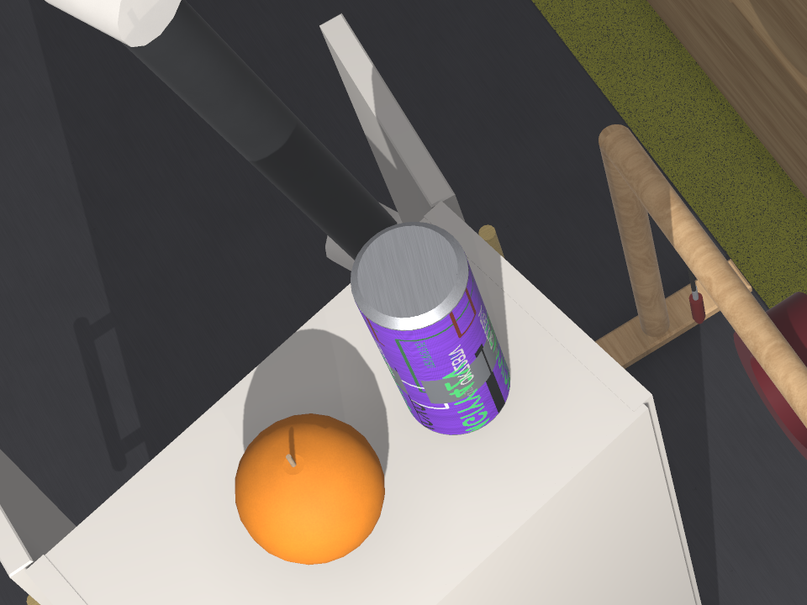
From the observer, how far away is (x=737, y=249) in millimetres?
2797

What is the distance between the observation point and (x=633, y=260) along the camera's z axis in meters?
1.618

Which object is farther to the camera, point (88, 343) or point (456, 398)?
point (88, 343)

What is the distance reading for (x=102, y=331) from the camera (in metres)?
1.849

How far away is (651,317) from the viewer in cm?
170.5

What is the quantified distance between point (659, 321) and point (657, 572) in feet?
1.585

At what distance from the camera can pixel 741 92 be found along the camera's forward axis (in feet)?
9.203

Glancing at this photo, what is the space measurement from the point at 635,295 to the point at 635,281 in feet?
0.099

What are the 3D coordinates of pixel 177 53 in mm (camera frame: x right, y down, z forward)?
(-126, -140, 1238)

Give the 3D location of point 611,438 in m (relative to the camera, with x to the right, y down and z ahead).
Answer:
(0.100, 0.065, 1.065)

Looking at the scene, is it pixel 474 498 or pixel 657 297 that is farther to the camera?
pixel 657 297

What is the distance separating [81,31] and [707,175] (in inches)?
43.49

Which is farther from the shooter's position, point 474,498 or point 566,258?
point 566,258

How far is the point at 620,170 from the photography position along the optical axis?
146.0cm

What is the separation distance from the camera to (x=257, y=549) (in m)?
1.075

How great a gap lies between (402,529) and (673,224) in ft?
1.425

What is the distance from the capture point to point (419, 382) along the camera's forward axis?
1.019m
